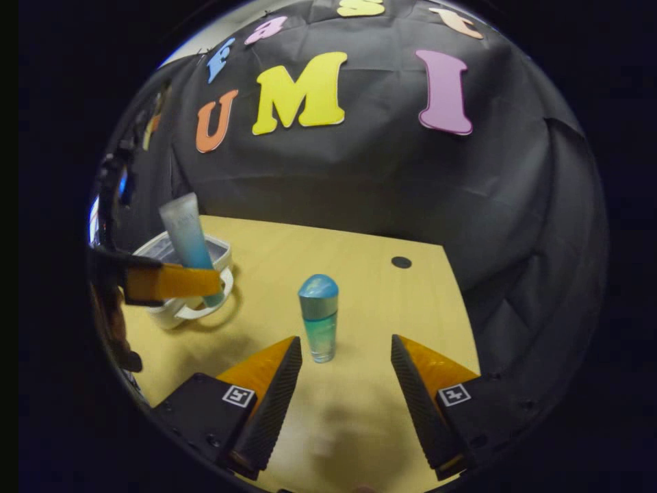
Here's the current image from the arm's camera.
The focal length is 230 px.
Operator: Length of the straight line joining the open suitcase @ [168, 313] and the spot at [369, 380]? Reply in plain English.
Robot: The segment joining the open suitcase @ [168, 313] and the spot at [369, 380] has a length of 36.4 cm.
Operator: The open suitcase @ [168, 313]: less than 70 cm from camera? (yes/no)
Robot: Yes
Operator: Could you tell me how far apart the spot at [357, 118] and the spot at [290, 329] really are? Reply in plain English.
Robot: The spot at [290, 329] lies at a distance from the spot at [357, 118] of about 66.3 cm.
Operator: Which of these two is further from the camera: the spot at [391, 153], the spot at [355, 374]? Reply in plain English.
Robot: Between the spot at [391, 153] and the spot at [355, 374], the more distant from the lens is the spot at [391, 153].
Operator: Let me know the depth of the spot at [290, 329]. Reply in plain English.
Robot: Looking through the camera, the spot at [290, 329] is about 38.0 cm away.
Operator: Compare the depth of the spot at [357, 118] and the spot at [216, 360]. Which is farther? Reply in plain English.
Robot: From the camera's viewpoint, the farther of the spot at [357, 118] and the spot at [216, 360] is the spot at [357, 118].
